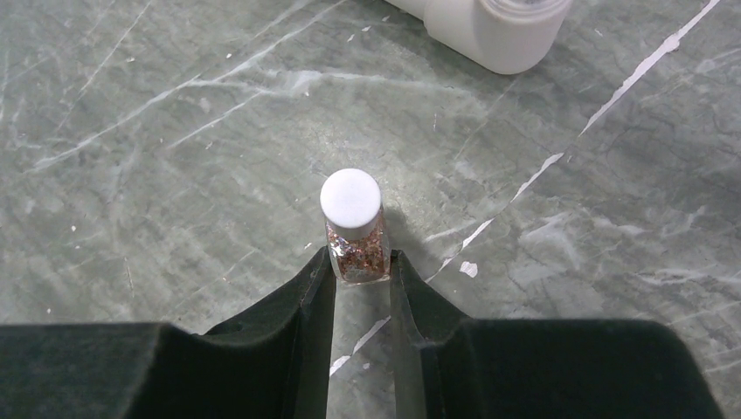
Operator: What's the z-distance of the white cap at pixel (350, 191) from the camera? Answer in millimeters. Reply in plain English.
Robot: The white cap at pixel (350, 191) appears at a camera distance of 96 mm.
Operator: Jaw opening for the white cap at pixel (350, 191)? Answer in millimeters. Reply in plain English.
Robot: The estimated width of the white cap at pixel (350, 191) is 15 mm.
